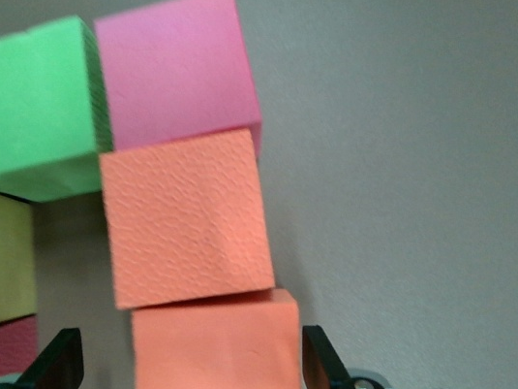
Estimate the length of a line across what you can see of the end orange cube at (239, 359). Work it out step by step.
Physical size ≈ 5.7 cm
Edge pixels: (134, 361), (300, 358)
Size in the image = sqrt((300 - 134)^2 + (361 - 358)^2) = 166 px
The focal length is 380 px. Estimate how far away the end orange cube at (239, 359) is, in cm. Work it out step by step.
Depth = focal length * physical size / size in the image = 380 * 5.7 / 166 = 13.0 cm
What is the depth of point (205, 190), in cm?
13.8
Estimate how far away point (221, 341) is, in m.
0.13
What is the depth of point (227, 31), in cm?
14.8
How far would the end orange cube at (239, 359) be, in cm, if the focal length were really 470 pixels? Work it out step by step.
Depth = focal length * physical size / size in the image = 470 * 5.7 / 166 = 16.1 cm
